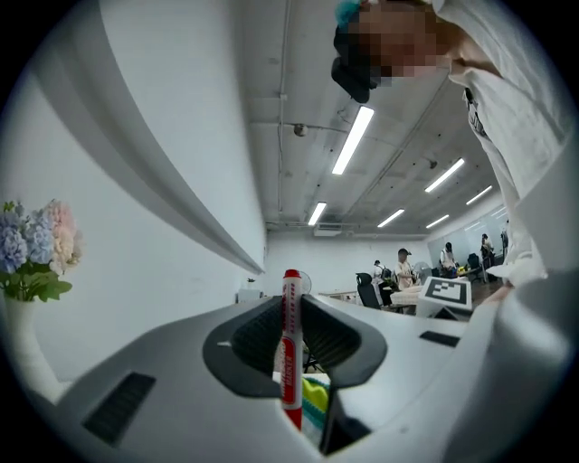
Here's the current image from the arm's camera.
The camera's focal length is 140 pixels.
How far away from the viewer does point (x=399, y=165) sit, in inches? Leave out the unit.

97.1

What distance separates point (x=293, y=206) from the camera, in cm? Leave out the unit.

393.4

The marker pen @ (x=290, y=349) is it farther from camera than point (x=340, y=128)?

no

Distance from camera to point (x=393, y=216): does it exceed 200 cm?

yes

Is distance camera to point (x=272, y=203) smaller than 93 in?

no

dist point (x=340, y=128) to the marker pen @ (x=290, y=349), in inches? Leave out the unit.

97.1

